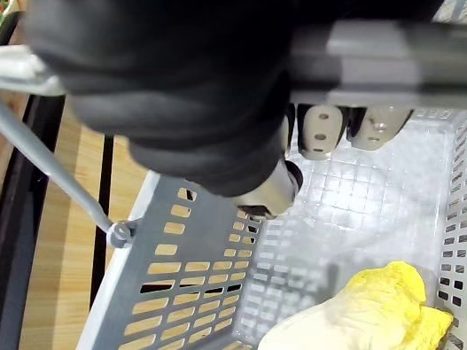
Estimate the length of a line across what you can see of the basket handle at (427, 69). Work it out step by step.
Real span ≈ 1.6 cm
Edges: (425, 107), (431, 22)
Span in pixels = sqrt((431 - 425)^2 + (107 - 22)^2) = 85 px
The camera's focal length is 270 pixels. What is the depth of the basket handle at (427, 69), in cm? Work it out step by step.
Distance from the camera = focal length * real span / span in pixels = 270 * 1.6 / 85 = 5.1 cm
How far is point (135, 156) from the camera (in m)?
0.063
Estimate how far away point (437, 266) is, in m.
0.273
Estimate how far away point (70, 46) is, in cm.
4.1
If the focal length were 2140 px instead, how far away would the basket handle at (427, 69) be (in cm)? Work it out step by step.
Distance from the camera = focal length * real span / span in pixels = 2140 * 1.6 / 85 = 40.3 cm
